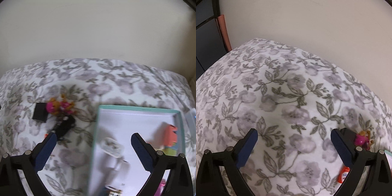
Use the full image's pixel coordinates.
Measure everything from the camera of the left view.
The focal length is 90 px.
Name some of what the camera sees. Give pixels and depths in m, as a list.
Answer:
- orange block (170,135): 0.150 m
- black square block (40,113): 0.211 m
- teal-rimmed box (139,109): 0.204 m

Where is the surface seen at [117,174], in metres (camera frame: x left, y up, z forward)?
(-0.045, -0.159, 0.143)

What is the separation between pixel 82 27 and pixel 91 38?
59 mm

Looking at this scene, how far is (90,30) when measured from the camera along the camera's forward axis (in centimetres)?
28.7

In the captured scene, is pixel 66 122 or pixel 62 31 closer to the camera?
pixel 66 122

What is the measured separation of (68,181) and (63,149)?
8.5cm

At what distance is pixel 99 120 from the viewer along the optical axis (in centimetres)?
21.8

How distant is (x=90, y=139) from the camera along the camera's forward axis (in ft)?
0.642

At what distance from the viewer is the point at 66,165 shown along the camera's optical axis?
0.528 feet

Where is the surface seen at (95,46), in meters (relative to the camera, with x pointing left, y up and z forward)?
(0.009, 0.211, 0.340)

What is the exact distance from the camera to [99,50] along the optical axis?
0.349 metres

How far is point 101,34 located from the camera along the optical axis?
29.6cm

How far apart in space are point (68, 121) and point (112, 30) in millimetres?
340

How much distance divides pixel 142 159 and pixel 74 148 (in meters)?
0.160

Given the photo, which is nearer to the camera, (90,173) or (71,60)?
(90,173)

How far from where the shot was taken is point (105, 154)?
0.172m

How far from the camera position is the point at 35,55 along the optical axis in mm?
401

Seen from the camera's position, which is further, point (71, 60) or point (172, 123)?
point (71, 60)
